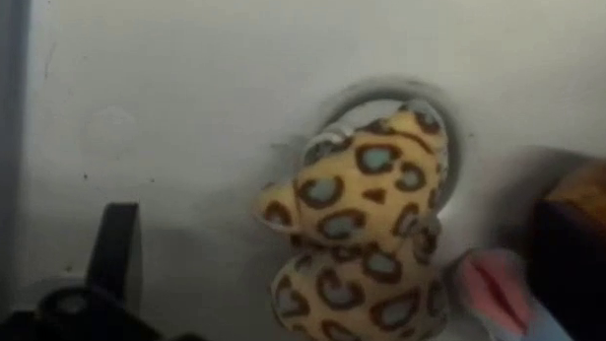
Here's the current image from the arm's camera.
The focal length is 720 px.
Operator: Tell me the distance from the viewpoint to the surface at <19, 169>. [cm] Just the number.
Robot: 19.8
Operator: distance from camera to the surface at <303, 126>? [cm] Just the number.
Robot: 20.3
Operator: Could you tell me how far apart the surface at <252, 143> and the surface at <509, 145> really are? [cm] Just the number.
Robot: 7.1
Operator: Compute the depth of the surface at <242, 122> in camera coordinates. [cm] Just the number.
Robot: 20.2
Operator: Camera-to-surface at <252, 143> range? [cm] Just the number.
Robot: 20.3
Operator: Could you tell me how far apart the surface at <19, 169> and the surface at <188, 199> really are? [cm] Just the number.
Robot: 4.9
